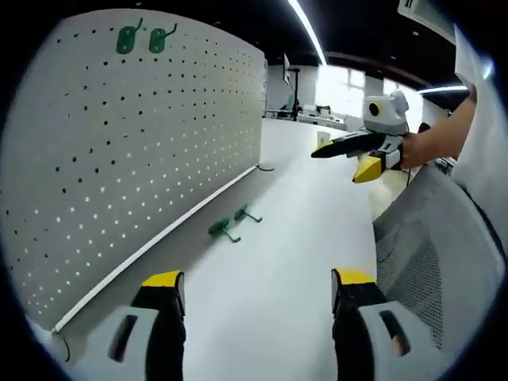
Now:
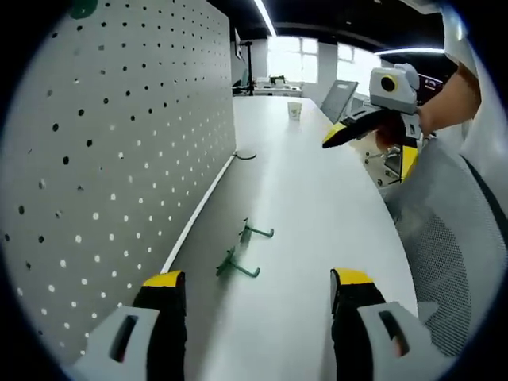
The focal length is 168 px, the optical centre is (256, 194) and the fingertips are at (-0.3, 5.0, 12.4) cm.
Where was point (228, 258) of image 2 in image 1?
[221, 226]
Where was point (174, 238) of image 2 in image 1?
[180, 211]
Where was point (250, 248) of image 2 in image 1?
[240, 225]
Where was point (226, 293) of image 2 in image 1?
[211, 246]
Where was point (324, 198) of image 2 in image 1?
[316, 205]
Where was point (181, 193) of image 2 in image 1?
[195, 182]
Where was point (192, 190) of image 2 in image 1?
[205, 184]
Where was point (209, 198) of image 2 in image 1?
[220, 194]
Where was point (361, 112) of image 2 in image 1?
[353, 134]
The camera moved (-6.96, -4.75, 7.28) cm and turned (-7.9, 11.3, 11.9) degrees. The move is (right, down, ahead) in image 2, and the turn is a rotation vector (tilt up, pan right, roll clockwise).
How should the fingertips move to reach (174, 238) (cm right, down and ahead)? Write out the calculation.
Same point in image 1: (180, 211)
Lens distortion: too large to triangulate
Estimated depth ≈ 20.5 cm
Right of the camera ≈ -11.3 cm
Down from the camera ≈ 6.1 cm
From the fingertips = (right, down, depth) − fingertips = (-11.3, 6.1, 20.5) − (-0.3, 5.0, 12.4) = (-11.0, 1.1, 8.1) cm
If I closed now, would that point be between the fingertips? no
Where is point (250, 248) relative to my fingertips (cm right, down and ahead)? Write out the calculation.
Same point in image 1: (240, 225)
Lens distortion: small
Corrected for the turn = (240, 225) rotated by (7.9, -11.3, -11.9) degrees = (211, 208)
Parallax in y = 208 − 248 = -40 px
Pixels from centre = 208 − 194 = 14 px
Depth = (focal length × move down − pixels from centre × move ahead) / parallax = (168 × (-4.75) − 14 × 7.28) / (-40) = (-798 − 101.92) / (-40) = -899.92 / (-40) = 22.5 cm
Right of the camera ≈ -0.9 cm
Down from the camera ≈ 7.6 cm
From the fingertips = (right, down, depth) − fingertips = (-0.9, 7.6, 22.5) − (-0.3, 5.0, 12.4) = (-0.6, 2.6, 10.1) cm
If I closed now, would that point be between the fingertips? no
